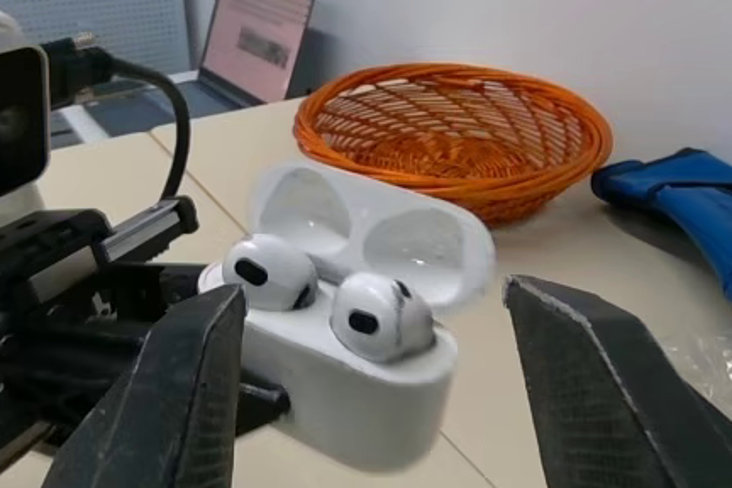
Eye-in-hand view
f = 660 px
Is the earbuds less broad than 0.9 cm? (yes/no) No.
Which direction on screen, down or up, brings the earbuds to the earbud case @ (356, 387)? Down.
